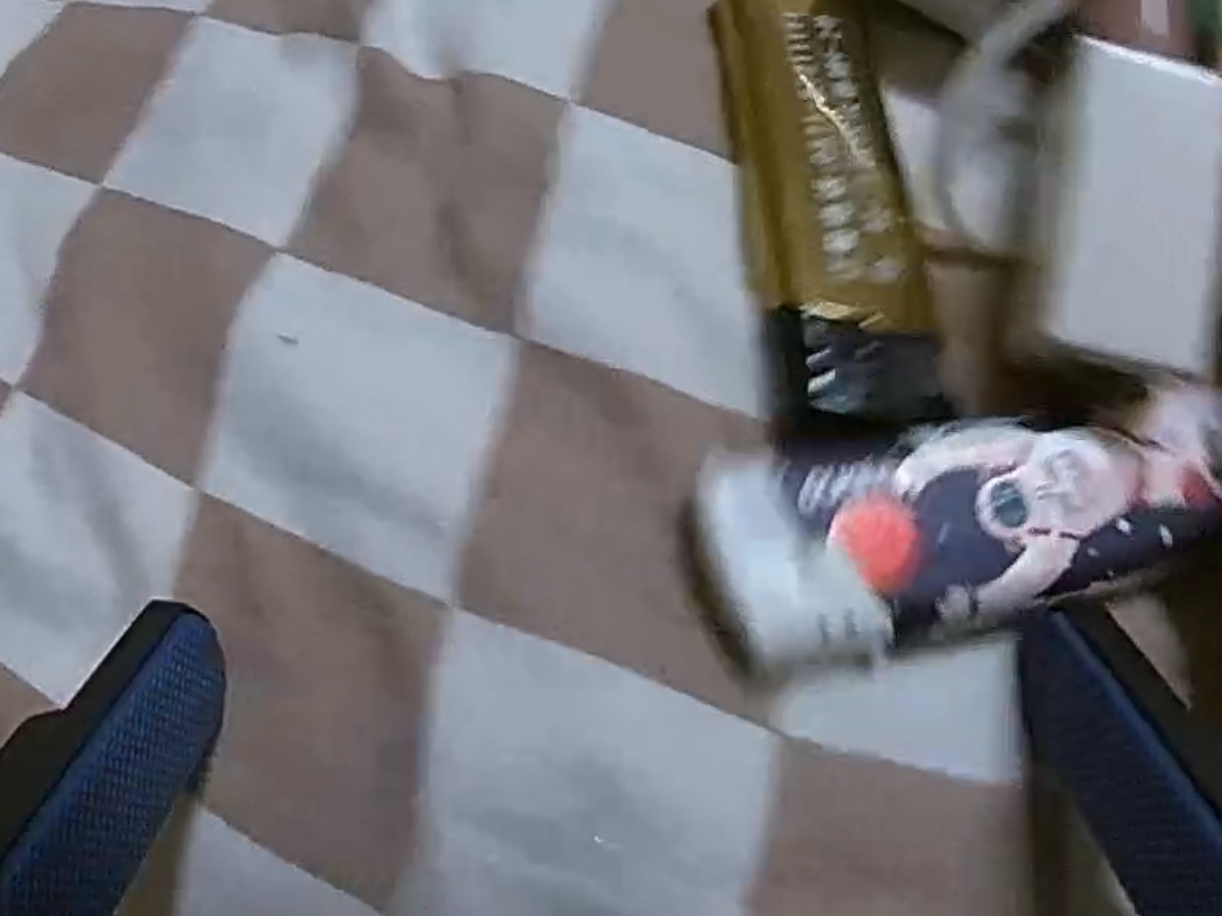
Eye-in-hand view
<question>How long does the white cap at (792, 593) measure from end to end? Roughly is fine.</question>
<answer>3 centimeters.</answer>
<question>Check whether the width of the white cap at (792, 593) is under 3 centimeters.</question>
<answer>Yes.</answer>
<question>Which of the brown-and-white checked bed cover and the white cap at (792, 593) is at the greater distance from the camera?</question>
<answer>The brown-and-white checked bed cover.</answer>
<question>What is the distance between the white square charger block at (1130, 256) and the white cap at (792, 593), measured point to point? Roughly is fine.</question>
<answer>6 centimeters.</answer>
